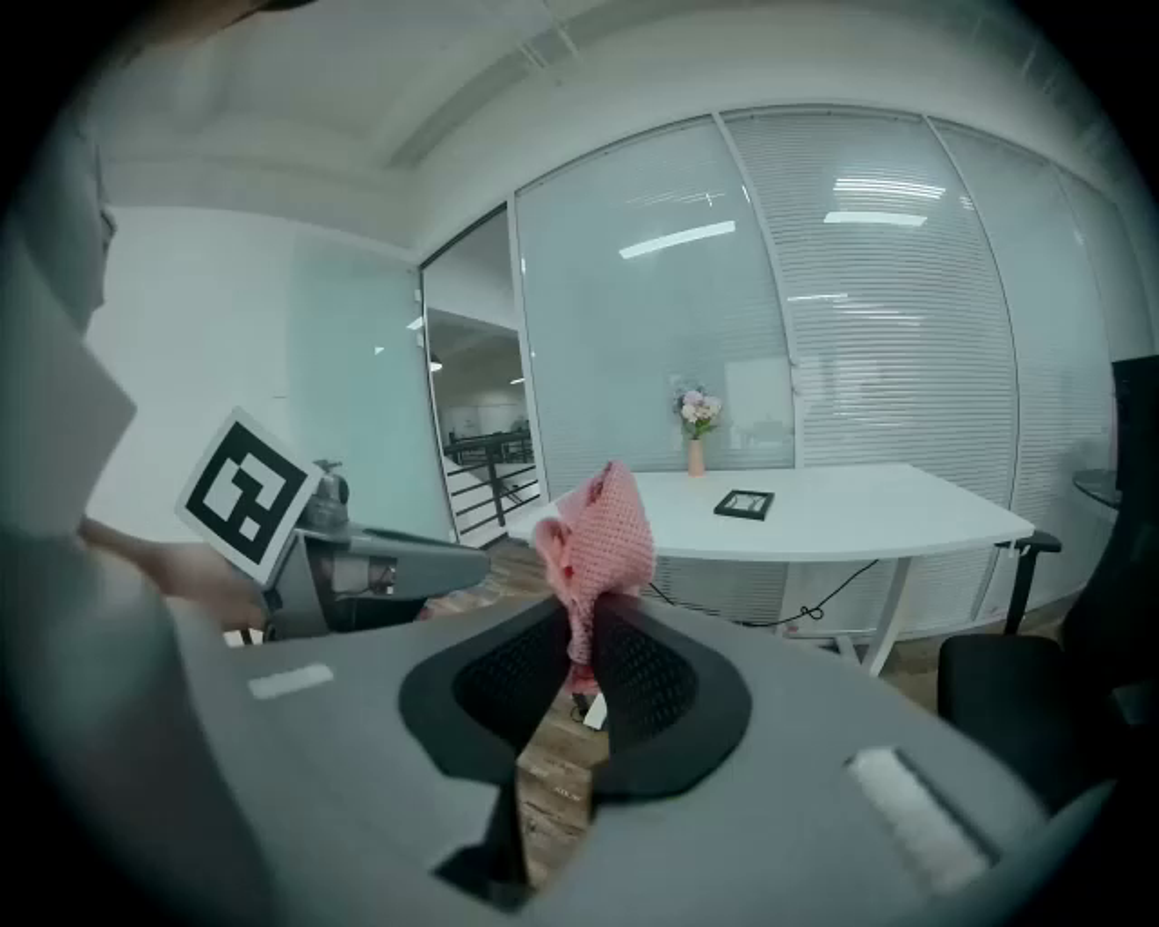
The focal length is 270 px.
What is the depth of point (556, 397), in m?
1.23
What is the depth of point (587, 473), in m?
1.22
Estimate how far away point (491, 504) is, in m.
2.43
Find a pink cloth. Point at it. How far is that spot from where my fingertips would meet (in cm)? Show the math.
Where the fingertips would meet: at (564, 586), depth ≈ 10.7 cm
Pink cloth: at (598, 549), depth ≈ 10.0 cm
Ahead = object depth - fingertip depth = 10.0 - 10.7 = -0.7 cm
Right of the fingertips ≈ 1.3 cm
Down from the fingertips ≈ -1.9 cm
Total distance = sqrt(ahead^2 + right^2 + down^2) = sqrt((-0.7)^2 + 1.3^2 + (-1.9)^2) = 2.4 cm
